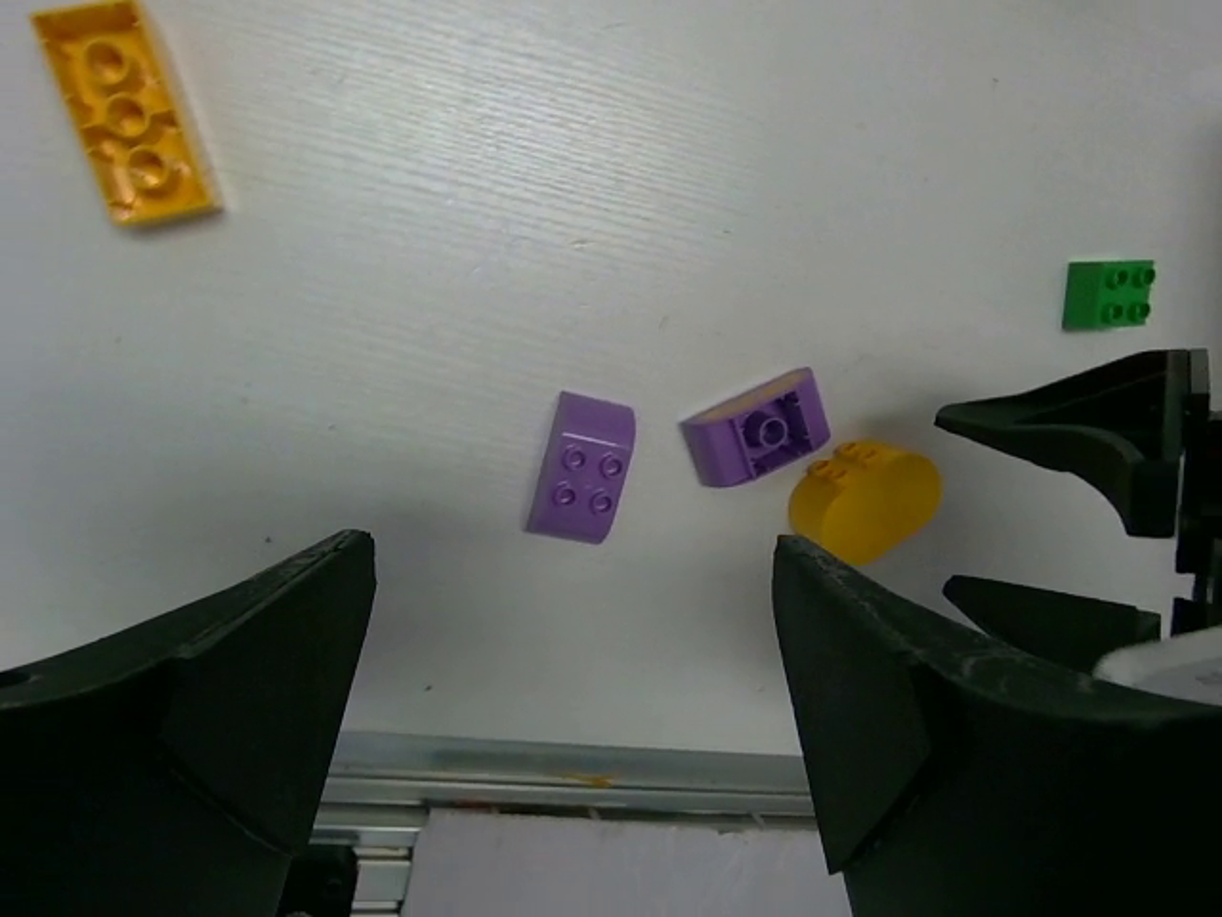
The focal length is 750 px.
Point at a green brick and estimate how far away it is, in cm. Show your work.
Pixel: (1104, 291)
Edge pixels: (1109, 262), (1109, 327)
Size in pixels = 327 - 262 = 65 px
Physical size ≈ 3.1 cm
Depth = focal length × physical size / size in pixels = 750 × 3.1 / 65 = 35.8 cm
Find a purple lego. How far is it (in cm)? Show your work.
Pixel: (774, 425)
Edge pixels: (694, 461), (821, 403)
Size in pixels = √((821 - 694)² + (461 - 403)²) = 140 px
Physical size ≈ 6.1 cm
Depth = focal length × physical size / size in pixels = 750 × 6.1 / 140 = 32.7 cm
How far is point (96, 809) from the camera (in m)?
0.07
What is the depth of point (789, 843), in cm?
40.2
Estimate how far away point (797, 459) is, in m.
0.33
